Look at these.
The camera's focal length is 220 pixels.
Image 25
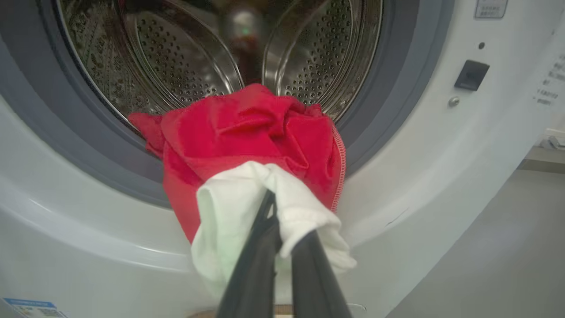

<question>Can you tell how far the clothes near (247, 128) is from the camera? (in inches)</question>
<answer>7.3 inches</answer>
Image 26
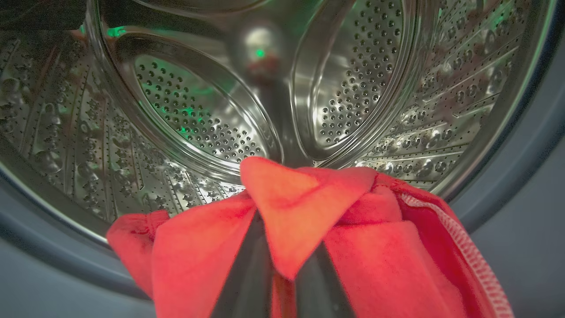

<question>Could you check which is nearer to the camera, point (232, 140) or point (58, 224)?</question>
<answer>point (58, 224)</answer>
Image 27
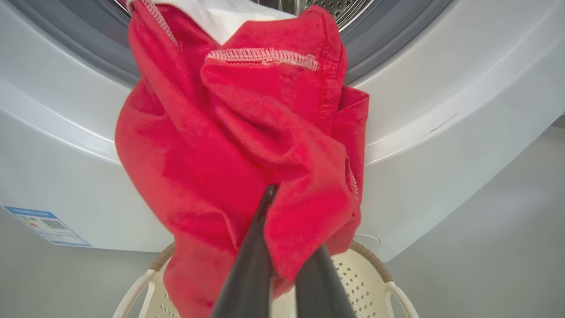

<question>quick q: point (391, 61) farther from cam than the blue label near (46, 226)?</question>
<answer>no</answer>
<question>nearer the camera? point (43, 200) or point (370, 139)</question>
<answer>point (370, 139)</answer>
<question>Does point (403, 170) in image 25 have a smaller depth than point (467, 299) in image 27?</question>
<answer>yes</answer>
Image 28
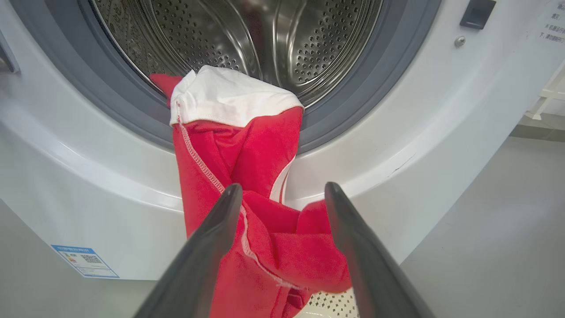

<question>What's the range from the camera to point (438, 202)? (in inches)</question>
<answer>10.9 inches</answer>
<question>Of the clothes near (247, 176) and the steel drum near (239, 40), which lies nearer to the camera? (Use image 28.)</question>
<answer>the clothes</answer>
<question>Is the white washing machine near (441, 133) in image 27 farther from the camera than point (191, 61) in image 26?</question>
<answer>no</answer>
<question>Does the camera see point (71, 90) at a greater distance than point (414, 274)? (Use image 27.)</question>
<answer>no</answer>
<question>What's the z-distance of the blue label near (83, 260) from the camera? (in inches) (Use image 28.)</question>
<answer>15.0 inches</answer>
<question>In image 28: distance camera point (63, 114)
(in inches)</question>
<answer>8.2 inches</answer>
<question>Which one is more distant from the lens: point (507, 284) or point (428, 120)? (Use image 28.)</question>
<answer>point (507, 284)</answer>
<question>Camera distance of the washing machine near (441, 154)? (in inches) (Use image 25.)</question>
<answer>7.6 inches</answer>
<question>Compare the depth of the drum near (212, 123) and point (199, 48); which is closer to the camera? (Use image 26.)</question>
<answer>point (199, 48)</answer>
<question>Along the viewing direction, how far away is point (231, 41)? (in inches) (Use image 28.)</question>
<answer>18.7 inches</answer>
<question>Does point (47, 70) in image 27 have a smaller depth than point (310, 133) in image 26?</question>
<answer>yes</answer>
